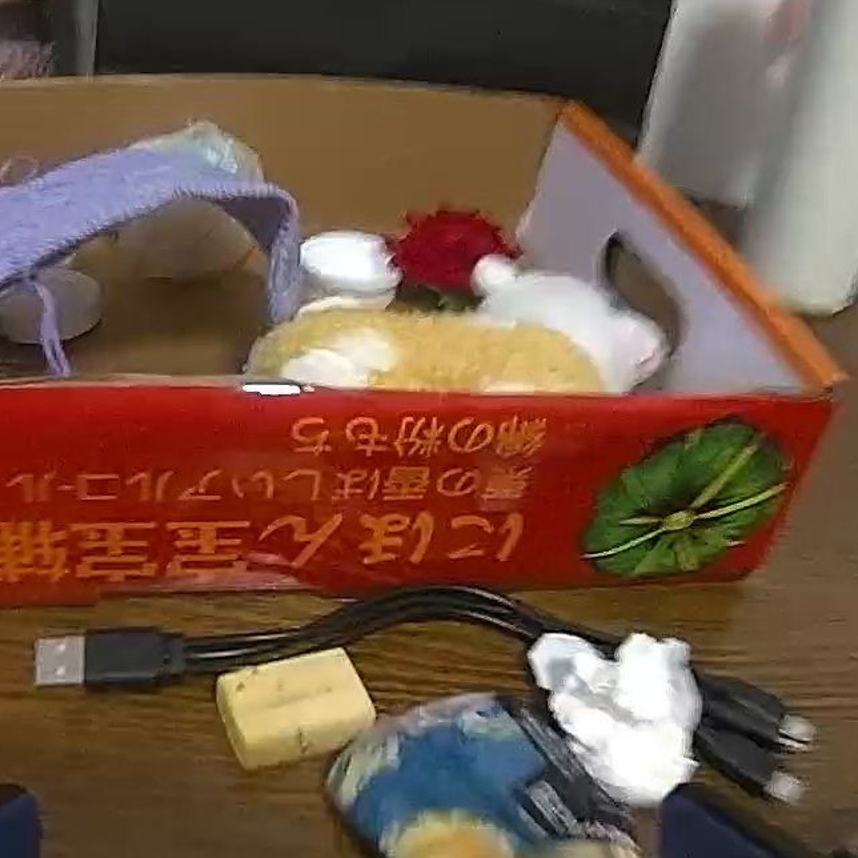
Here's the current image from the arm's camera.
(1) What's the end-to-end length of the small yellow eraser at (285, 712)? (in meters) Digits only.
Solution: 0.033
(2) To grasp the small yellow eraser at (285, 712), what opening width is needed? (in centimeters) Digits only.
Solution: 2.2
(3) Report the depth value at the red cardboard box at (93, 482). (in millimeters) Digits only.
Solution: 213
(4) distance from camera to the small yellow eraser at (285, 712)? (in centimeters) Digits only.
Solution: 21.6
